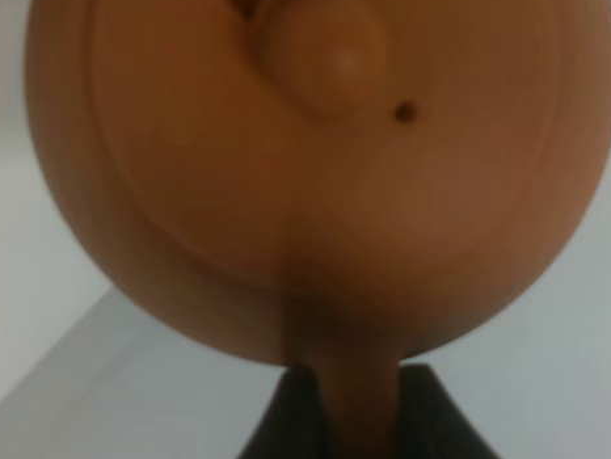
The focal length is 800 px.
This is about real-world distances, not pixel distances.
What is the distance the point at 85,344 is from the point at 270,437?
14.01 inches

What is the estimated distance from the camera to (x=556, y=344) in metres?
0.41

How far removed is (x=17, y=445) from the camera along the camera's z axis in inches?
17.26

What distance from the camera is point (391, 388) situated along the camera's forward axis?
0.354 ft

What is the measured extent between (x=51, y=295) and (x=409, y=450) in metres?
0.29

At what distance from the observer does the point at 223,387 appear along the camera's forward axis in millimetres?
409

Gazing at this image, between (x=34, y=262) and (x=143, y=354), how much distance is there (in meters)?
0.11

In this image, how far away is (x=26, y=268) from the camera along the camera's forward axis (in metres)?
0.33

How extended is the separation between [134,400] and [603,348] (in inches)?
9.48

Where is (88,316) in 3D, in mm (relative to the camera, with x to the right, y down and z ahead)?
(-115, 46, 431)

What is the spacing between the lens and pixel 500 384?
410mm

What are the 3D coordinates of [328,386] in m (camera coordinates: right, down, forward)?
(0.003, 0.021, 0.108)

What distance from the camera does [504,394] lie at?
41.1 cm

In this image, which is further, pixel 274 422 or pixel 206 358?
pixel 206 358

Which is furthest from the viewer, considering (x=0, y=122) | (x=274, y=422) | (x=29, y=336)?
(x=29, y=336)

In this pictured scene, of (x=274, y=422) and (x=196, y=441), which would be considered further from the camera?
(x=196, y=441)

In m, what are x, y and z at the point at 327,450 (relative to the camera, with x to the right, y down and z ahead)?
(0.003, 0.029, 0.105)

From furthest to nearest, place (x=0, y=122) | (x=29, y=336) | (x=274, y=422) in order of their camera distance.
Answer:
(x=29, y=336) → (x=0, y=122) → (x=274, y=422)

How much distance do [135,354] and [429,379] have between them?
334 mm

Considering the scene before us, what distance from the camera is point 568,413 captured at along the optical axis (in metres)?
0.41

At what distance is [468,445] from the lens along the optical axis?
0.302 ft

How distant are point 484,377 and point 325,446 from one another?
323 mm

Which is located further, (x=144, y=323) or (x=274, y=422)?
(x=144, y=323)
